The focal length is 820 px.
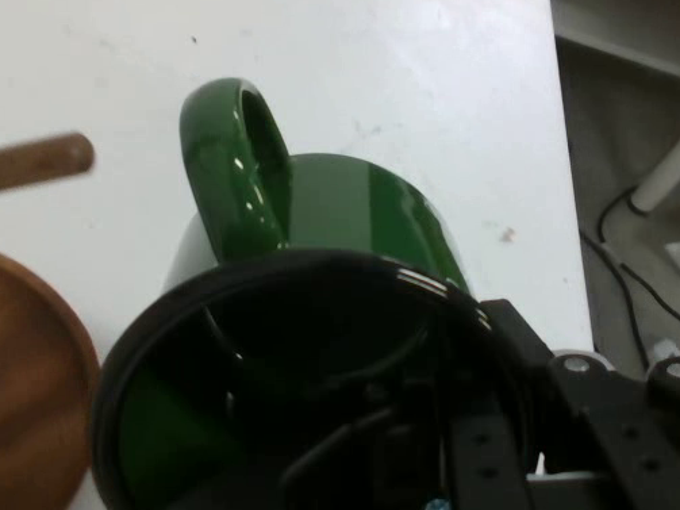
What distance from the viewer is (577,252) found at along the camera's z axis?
0.44 m

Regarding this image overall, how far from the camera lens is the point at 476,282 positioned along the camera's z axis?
0.41 m

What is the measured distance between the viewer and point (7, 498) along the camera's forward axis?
0.28 meters

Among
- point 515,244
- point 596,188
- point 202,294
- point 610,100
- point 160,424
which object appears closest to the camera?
point 202,294

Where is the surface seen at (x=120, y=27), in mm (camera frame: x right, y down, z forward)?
(-115, -120, 434)

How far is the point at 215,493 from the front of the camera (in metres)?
0.12

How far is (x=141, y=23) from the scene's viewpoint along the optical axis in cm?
43.9

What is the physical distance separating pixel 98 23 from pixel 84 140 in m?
0.08

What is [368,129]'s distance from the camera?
44.5 centimetres

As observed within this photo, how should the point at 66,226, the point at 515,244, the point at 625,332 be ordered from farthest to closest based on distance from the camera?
the point at 625,332
the point at 515,244
the point at 66,226

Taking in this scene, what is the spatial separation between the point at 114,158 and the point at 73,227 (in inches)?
1.73

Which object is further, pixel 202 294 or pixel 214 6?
pixel 214 6

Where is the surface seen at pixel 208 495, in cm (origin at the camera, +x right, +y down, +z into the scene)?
(-1.9, 3.5, 12.1)

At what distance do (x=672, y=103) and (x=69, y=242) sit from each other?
1.33 m

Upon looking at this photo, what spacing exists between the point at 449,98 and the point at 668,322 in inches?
32.39

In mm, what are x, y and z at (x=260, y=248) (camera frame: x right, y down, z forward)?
(-14, -1, 148)

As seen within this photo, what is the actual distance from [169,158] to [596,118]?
111.9 cm

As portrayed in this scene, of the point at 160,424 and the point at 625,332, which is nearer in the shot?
the point at 160,424

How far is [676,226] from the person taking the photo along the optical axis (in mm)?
1293

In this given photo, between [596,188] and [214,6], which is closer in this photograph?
[214,6]

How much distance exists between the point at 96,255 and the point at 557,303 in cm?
22.5

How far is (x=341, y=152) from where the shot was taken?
1.409ft

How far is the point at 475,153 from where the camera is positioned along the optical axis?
45.8cm
